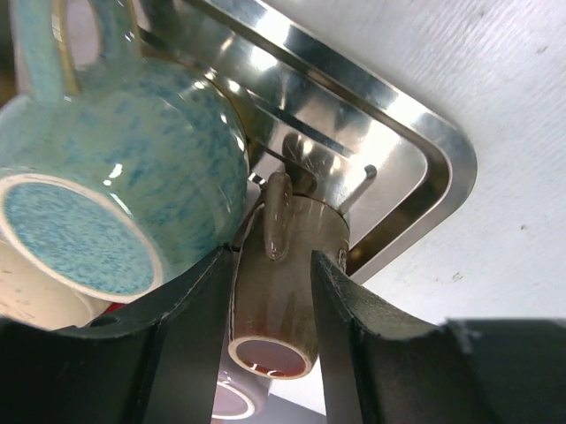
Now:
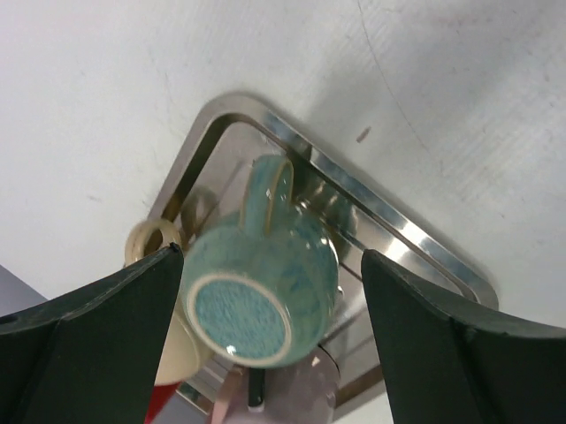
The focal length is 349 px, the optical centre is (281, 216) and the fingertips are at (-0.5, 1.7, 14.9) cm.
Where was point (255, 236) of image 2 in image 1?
[51, 98]
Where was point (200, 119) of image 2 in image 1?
out of view
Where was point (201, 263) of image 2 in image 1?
out of view
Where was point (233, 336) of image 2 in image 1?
[93, 268]
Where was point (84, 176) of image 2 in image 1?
out of view
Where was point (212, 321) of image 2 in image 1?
[53, 250]
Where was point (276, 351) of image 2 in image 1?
[150, 278]
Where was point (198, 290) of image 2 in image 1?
[2, 205]
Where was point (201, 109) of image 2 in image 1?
out of view
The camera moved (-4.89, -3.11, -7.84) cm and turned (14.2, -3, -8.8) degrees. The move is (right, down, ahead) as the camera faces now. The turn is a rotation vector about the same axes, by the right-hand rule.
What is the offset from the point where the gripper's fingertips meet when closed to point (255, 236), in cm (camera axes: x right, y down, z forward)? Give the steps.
Same point in image 1: (51, 98)
Lens distortion: small
With the camera's turn undone = (51, 98) rotated by (-14.2, 3, 8.8) degrees = (101, 162)
Disparity in x = 101 − 255 = -154 px
Pixels from centre = 101 − 281 = -180 px
Depth = (focal length × move right − pixels from centre × move ahead) ÷ disparity = (349 × (-4.89) − (-180) × (-7.84)) ÷ (-154) = (-1706.61 − 1411.2) ÷ (-154) = -3117.81 ÷ (-154) = 20.2 cm
Right of the camera = (x − centre x) × depth ÷ focal length = (255 − 281) × 20.2 ÷ 349 = -1.5 cm
Down from the camera = (y − centre y) × depth ÷ focal length = (236 − 216) × 20.2 ÷ 349 = 1.2 cm
Offset = (right, down, depth) − fingertips = (-1.5, 1.2, 20.2) − (-0.5, 1.7, 14.9) = (-1.0, -0.5, 5.3) cm
Between the fingers? no
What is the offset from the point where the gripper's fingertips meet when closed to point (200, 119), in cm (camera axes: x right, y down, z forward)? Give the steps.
Same point in image 1: out of view, so can't triangulate
Depth by eye ≈ 25.0 cm
Right of the camera = (x − centre x) × depth ÷ focal length = (200 − 281) × 25.0 ÷ 349 = -5.8 cm
Down from the camera = (y − centre y) × depth ÷ focal length = (119 − 216) × 25.0 ÷ 349 = -6.9 cm
Offset = (right, down, depth) − fingertips = (-5.8, -6.9, 25.0) − (-0.5, 1.7, 14.9) = (-5.3, -8.6, 10.1) cm
Between the fingers? no
